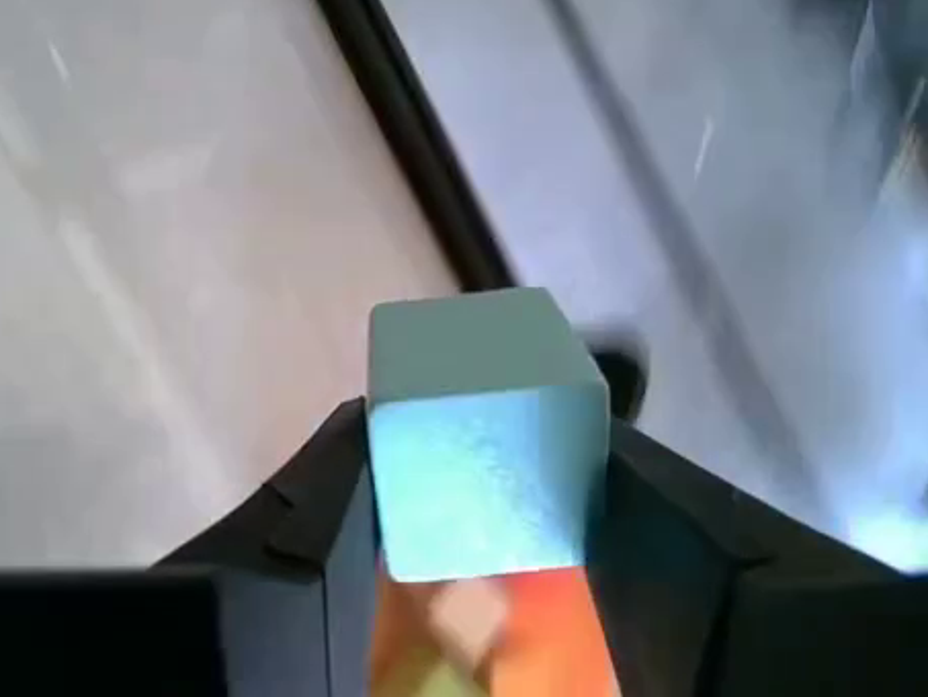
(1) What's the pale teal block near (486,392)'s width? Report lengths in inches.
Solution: 1 inch
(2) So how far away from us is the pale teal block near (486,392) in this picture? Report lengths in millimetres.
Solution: 82 millimetres
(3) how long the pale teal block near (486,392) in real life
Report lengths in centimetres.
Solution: 4 centimetres
